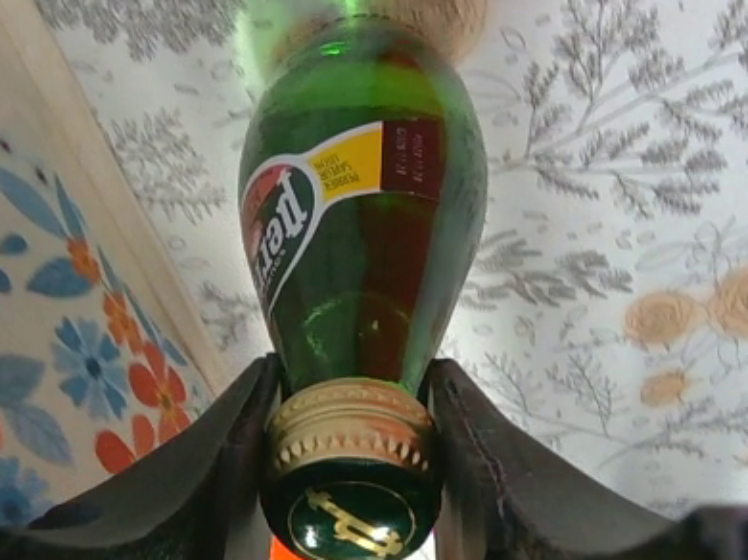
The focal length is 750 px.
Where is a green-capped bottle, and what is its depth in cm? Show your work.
Pixel: (365, 162)
Opposite edges: (259, 293), (457, 293)
Size in pixels = 457 - 259 = 198 px
Physical size ≈ 4.2 cm
Depth = focal length · physical size / size in pixels = 750 · 4.2 / 198 = 15.9 cm
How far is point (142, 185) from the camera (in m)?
0.290
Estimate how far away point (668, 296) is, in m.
0.310
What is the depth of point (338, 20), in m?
0.257
